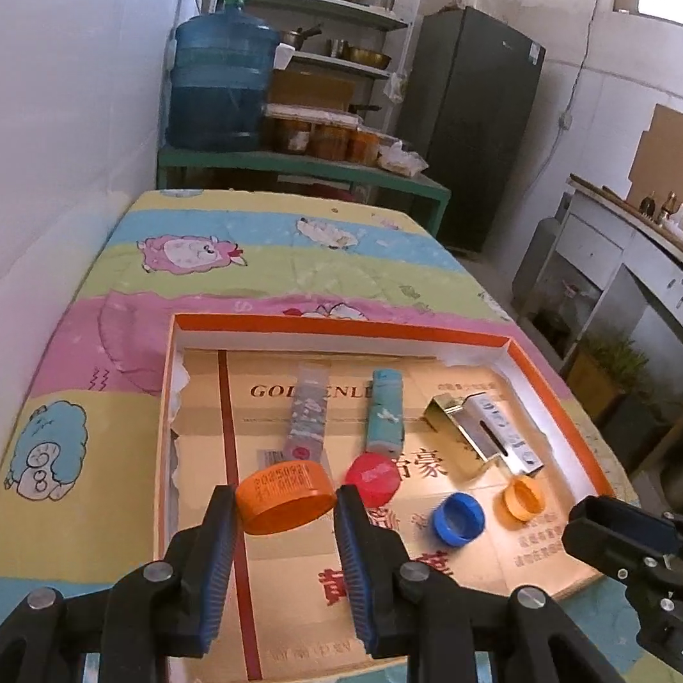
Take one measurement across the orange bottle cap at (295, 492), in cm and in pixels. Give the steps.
Real size ≈ 2.8 cm
Opposite edges: (239, 511), (330, 481)
Apparent size = √((330 − 239)² + (511 − 481)²) = 96 px
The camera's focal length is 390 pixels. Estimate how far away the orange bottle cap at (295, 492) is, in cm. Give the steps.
Distance from the camera = focal length × real size ÷ apparent size = 390 × 2.8 ÷ 96 = 11.4 cm
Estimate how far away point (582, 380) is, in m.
1.097
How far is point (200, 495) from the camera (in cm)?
19.4
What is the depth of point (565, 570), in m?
0.191
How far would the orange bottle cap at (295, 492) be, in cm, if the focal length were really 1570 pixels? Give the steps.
Distance from the camera = focal length × real size ÷ apparent size = 1570 × 2.8 ÷ 96 = 45.8 cm
